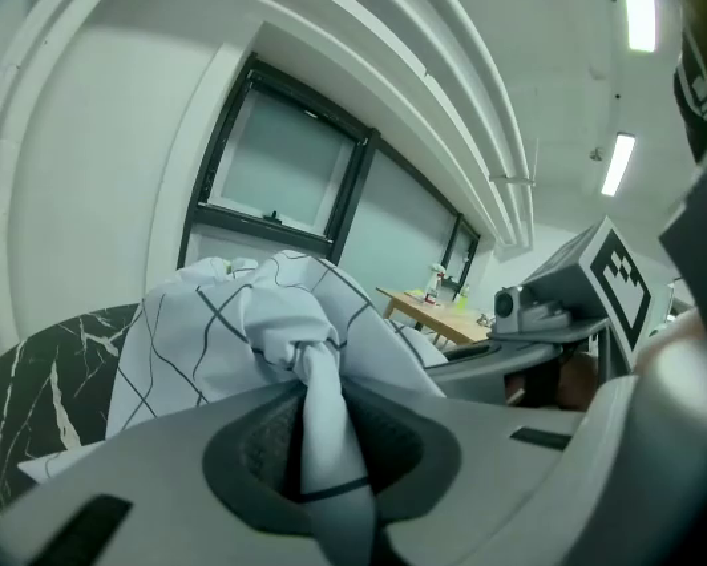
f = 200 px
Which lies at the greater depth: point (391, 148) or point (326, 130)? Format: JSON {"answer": "point (391, 148)"}
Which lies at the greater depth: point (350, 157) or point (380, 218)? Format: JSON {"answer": "point (380, 218)"}
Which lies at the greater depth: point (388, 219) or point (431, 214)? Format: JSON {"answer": "point (431, 214)"}
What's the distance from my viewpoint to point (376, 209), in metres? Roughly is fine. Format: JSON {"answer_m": 1.5}
